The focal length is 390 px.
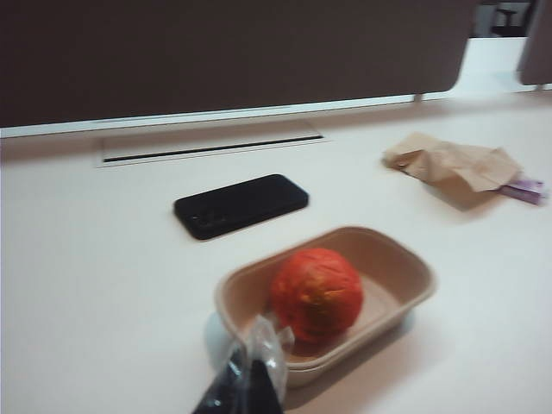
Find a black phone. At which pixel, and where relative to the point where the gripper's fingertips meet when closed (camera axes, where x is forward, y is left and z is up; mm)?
(242, 206), offset (392, 41, 40)

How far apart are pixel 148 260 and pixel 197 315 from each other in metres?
0.096

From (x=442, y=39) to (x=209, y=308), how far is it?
763 mm

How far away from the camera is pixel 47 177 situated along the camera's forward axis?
54.6 centimetres

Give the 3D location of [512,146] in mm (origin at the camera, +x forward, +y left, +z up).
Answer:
(720, -420, 113)

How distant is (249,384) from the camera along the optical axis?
85 millimetres

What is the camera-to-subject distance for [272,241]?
0.448 m

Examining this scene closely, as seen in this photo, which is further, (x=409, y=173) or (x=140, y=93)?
(x=140, y=93)

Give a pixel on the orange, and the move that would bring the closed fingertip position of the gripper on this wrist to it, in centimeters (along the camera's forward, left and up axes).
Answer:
(316, 294), offset (19.8, -3.4, -2.7)

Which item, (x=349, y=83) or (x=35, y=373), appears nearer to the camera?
(x=35, y=373)

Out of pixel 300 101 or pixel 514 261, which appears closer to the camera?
pixel 514 261

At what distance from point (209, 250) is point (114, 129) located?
39.4cm

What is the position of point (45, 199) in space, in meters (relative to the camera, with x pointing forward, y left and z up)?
(0.499, 0.302, 0.011)

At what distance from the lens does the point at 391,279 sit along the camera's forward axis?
1.237 feet

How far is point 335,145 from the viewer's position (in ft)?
2.253

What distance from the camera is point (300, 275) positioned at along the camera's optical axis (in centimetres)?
30.2

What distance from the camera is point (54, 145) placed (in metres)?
0.634

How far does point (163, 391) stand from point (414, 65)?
79.6cm

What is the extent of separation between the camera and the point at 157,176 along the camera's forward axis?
22.17 inches
